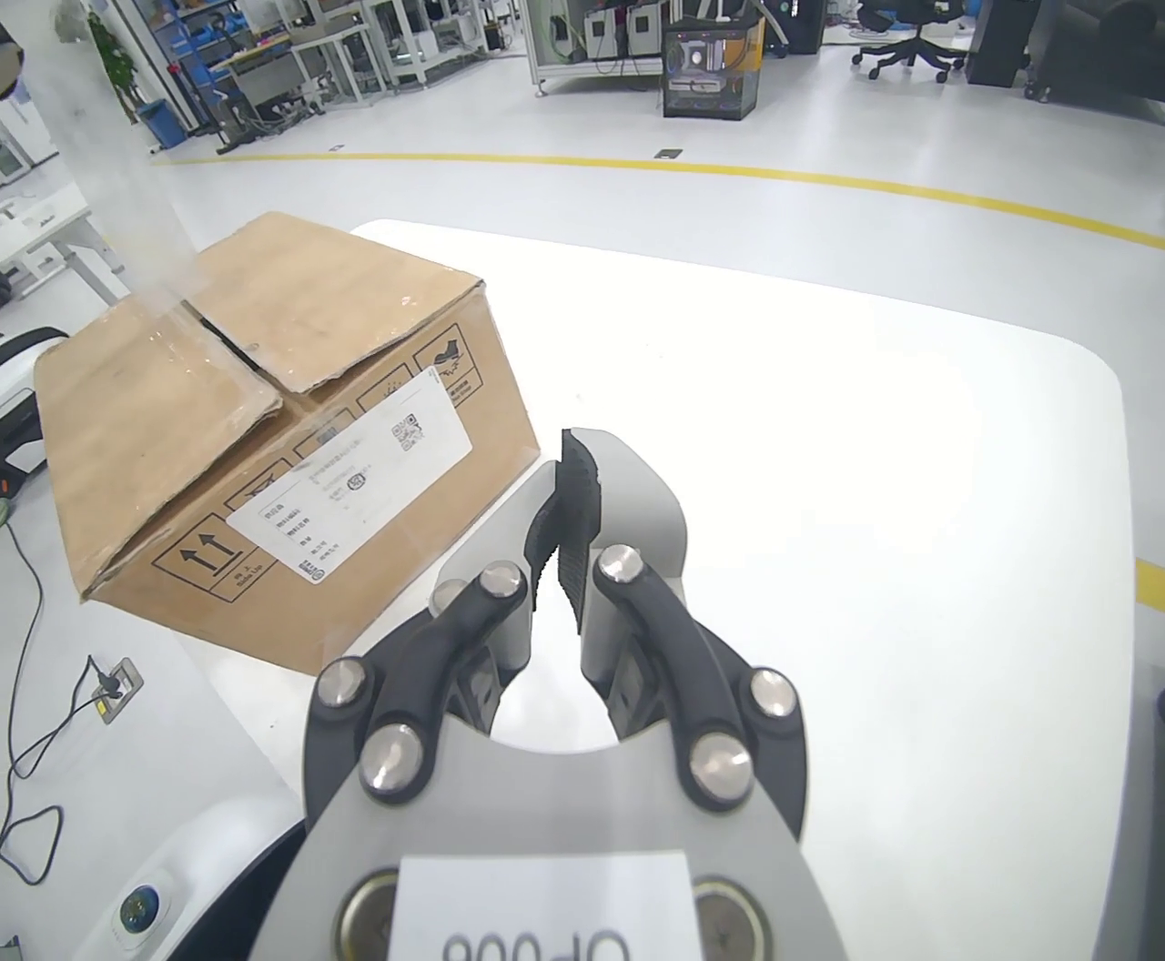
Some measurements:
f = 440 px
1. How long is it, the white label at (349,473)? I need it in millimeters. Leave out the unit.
127
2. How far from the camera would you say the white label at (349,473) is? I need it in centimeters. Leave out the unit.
24.1
